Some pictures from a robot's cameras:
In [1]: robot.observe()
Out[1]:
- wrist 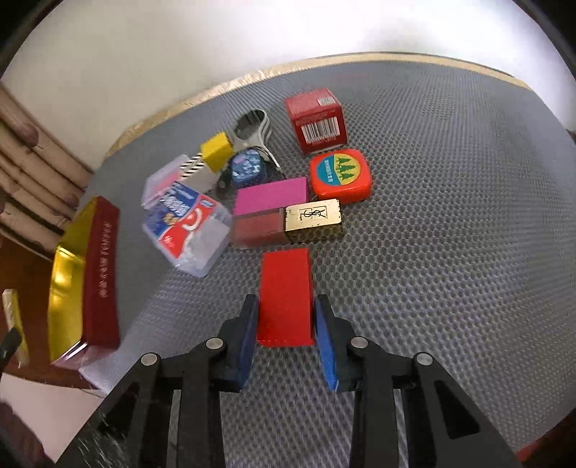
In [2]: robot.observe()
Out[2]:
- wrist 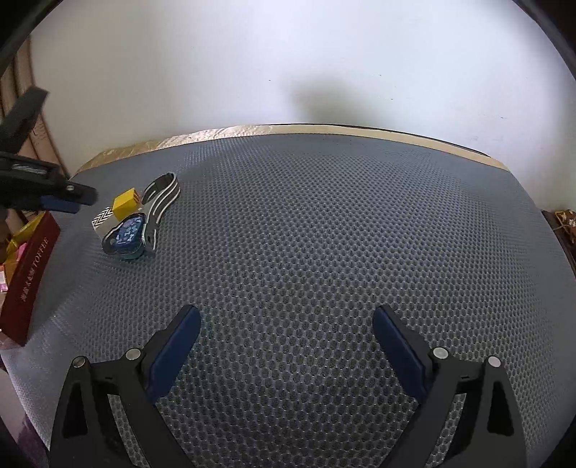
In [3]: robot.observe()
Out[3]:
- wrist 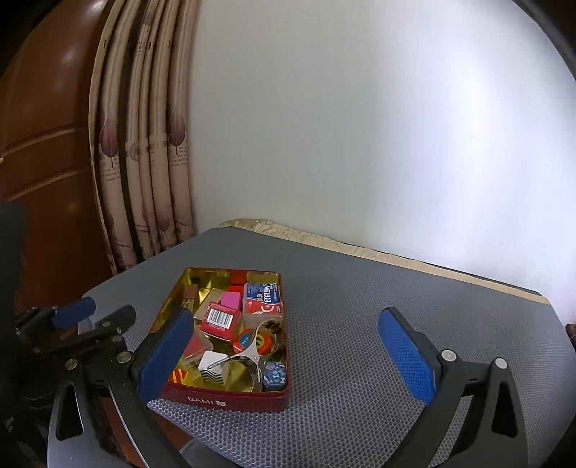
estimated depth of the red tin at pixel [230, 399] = 0.188 meters.
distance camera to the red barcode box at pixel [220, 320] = 0.274 meters.
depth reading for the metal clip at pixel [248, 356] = 0.241 meters.
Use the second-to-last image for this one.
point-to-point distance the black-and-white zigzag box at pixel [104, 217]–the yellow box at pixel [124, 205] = 0.035 meters.
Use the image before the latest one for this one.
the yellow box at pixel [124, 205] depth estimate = 0.220 meters.
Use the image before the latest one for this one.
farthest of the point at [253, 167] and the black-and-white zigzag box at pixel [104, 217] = The point at [253, 167].
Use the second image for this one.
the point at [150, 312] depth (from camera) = 0.165 meters.
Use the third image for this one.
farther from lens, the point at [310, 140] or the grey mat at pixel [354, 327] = The point at [310, 140].
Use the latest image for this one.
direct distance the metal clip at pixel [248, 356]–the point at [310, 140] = 0.579 meters.
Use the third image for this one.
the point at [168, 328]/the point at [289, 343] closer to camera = The point at [168, 328].
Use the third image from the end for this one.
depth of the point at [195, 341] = 0.155 meters.
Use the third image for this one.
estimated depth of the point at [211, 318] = 0.274 meters.
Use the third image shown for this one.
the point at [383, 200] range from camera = 0.566 meters.
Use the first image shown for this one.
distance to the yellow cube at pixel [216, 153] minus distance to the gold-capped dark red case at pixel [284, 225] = 0.048 meters.
